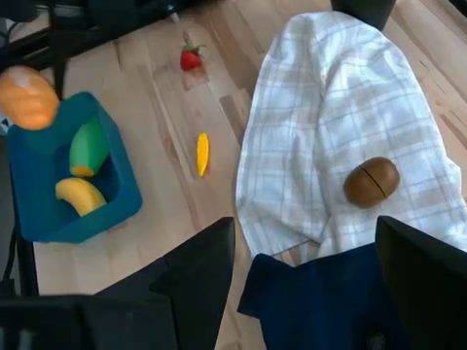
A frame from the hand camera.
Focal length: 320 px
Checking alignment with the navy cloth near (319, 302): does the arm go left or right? Right.
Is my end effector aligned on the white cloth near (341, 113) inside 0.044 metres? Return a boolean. False
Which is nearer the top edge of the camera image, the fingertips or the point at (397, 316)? The fingertips.
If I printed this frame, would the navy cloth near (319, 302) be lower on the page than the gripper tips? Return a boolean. True.
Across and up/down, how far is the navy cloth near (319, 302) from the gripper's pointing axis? Right 3.0 centimetres; down 18.2 centimetres.
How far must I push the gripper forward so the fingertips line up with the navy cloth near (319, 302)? 16.1 centimetres.
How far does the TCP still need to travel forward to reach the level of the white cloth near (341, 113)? 33.5 centimetres.
